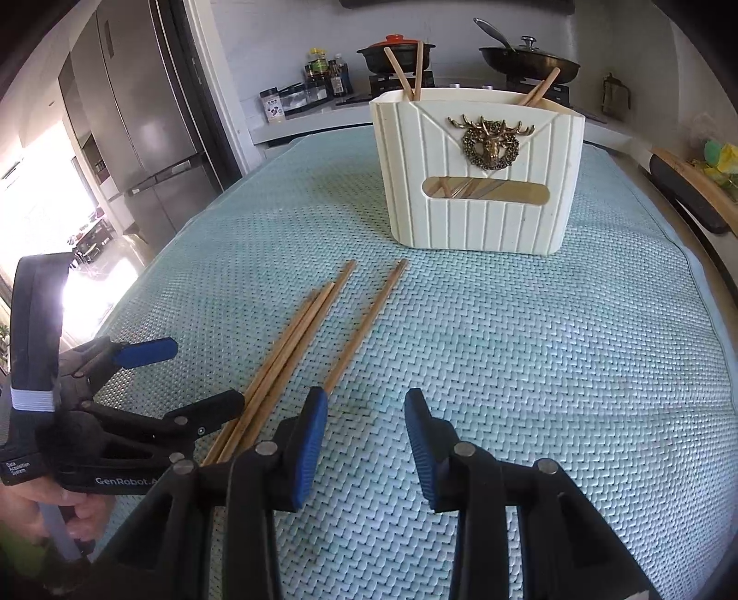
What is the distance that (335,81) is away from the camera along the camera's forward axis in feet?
2.72

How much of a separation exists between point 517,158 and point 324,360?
0.19m

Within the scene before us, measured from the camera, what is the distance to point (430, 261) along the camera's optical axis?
227 mm

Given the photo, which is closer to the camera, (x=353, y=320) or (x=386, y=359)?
(x=386, y=359)

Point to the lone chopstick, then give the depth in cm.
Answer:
(365,333), 18.7 cm

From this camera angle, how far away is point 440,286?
0.20 meters

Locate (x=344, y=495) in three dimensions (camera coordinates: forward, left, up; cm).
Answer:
(12.3, 1.0, -8.9)

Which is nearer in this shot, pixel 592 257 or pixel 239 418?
pixel 239 418

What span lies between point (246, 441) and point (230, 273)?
186 millimetres

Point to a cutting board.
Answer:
(692,185)

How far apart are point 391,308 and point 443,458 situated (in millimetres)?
133

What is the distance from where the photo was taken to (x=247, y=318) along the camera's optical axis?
222 millimetres

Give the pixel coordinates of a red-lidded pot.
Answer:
(397, 46)

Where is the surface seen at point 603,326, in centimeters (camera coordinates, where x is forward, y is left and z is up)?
(15.3, -17.4, -0.5)

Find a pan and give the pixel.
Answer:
[526, 60]

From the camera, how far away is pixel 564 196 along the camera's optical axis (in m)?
0.16

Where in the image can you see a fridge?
(134, 125)

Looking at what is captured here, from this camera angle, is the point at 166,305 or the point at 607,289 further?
the point at 166,305

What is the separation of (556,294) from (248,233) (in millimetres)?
336

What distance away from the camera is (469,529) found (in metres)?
0.05

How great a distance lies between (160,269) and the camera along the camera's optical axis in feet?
1.06

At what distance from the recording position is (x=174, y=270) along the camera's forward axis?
0.32m

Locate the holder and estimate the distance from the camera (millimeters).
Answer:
(480,176), 168 millimeters
